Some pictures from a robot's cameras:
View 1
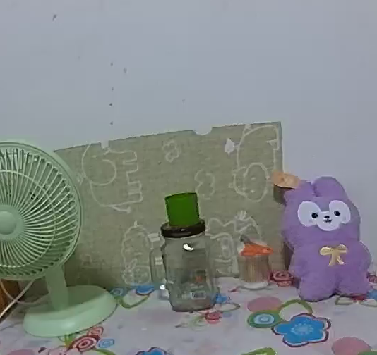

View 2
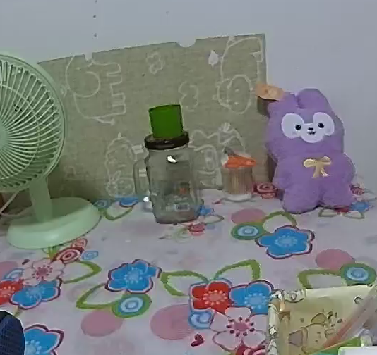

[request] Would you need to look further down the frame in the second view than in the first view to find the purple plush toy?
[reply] no
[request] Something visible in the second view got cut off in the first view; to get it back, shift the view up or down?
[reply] down
